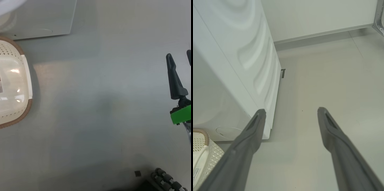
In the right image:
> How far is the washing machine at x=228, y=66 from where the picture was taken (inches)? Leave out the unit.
11.1
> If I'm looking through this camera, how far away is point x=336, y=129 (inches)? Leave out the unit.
3.3
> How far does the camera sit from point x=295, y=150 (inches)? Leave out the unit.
17.2
